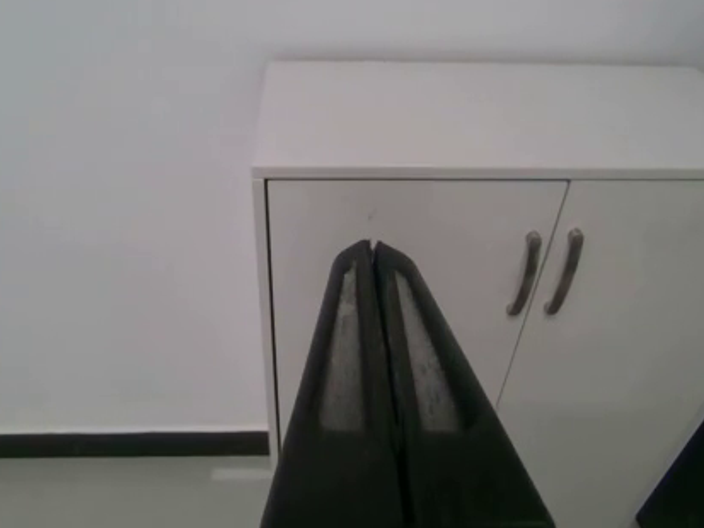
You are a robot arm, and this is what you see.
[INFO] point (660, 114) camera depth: 0.520 meters
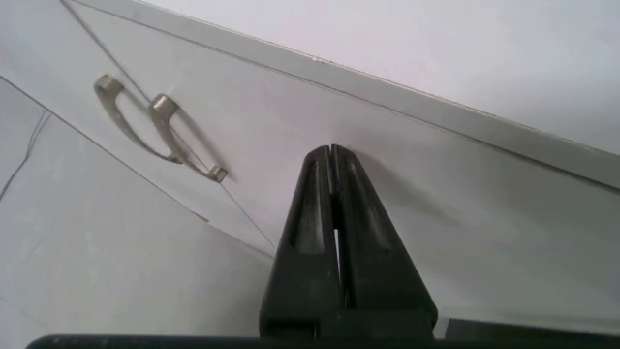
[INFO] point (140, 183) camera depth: 0.913 meters
